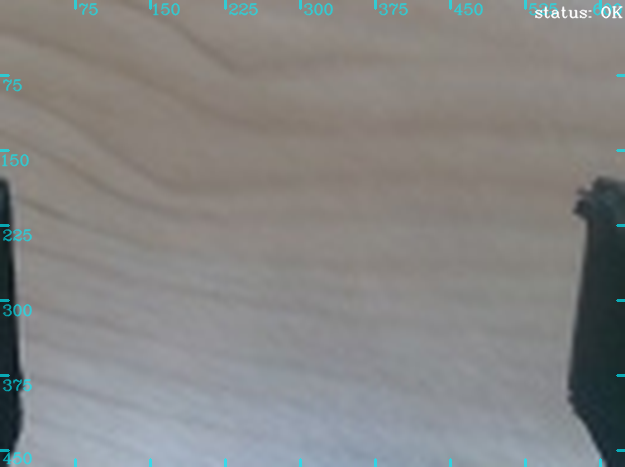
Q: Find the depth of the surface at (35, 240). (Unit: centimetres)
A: 15.6 cm
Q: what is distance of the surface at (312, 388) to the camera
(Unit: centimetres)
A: 14.5 cm
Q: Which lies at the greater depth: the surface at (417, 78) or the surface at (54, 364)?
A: the surface at (417, 78)
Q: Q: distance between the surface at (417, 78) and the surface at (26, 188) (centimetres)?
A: 6.6 cm
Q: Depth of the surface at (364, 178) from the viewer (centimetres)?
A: 16.3 cm
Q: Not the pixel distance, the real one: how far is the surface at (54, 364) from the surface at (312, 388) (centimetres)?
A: 3.6 cm
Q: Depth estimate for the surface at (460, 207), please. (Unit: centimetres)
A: 16.1 cm
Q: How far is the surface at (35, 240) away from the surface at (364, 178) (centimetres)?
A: 5.2 cm
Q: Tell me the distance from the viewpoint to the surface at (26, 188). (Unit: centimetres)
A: 16.0 cm
